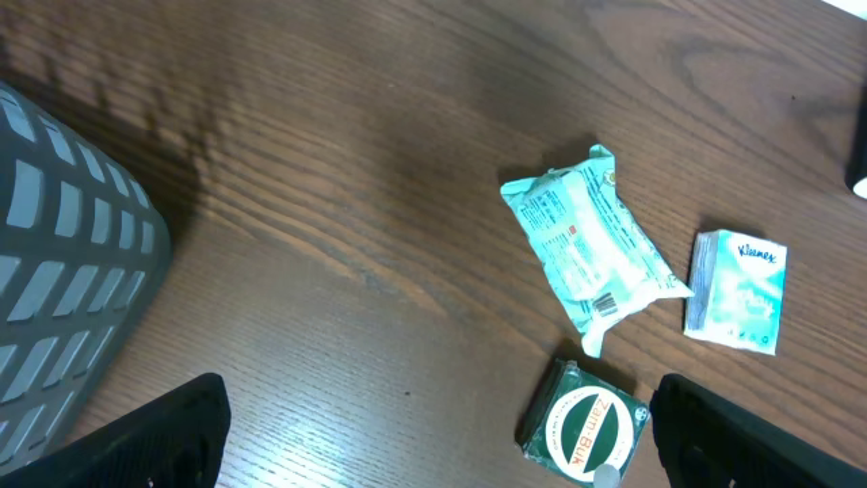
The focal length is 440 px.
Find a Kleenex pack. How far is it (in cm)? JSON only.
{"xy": [738, 262], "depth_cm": 28.7}
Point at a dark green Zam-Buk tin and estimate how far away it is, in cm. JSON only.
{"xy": [585, 420], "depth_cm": 26.9}
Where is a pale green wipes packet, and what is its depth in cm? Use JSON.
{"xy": [610, 275], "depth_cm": 27.2}
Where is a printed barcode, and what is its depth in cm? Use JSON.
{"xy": [606, 305], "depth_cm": 27.2}
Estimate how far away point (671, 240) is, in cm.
31.7
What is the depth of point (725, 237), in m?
0.291
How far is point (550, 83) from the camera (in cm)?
32.5
